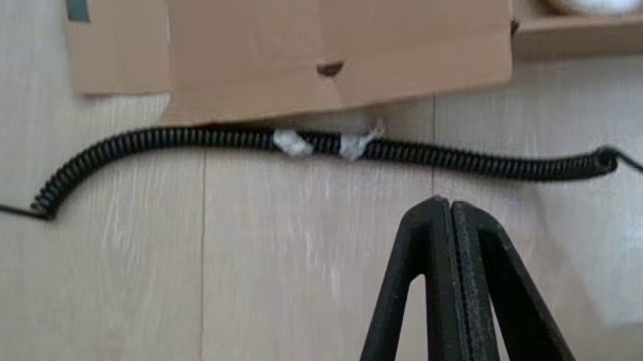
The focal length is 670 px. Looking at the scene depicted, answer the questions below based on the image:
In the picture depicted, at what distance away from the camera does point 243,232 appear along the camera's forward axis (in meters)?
0.64

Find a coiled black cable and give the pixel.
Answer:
(405, 152)

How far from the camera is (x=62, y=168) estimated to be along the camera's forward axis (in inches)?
25.58

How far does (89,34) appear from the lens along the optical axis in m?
0.67

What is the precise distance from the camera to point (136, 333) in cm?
64.5

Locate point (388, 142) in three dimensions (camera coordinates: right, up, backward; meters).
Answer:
(0.063, 0.035, -0.624)

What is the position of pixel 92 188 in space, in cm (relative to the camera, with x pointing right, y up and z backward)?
(-21.4, -0.9, -65.9)

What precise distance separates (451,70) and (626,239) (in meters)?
0.25

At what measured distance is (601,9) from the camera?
56.5 cm

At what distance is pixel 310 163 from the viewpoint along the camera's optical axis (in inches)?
25.28

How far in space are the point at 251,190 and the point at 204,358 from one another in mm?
167

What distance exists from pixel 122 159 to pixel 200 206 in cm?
8.6

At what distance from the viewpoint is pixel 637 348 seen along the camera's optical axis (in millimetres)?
598

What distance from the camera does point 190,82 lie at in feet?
2.16

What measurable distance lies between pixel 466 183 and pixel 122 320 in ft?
1.15
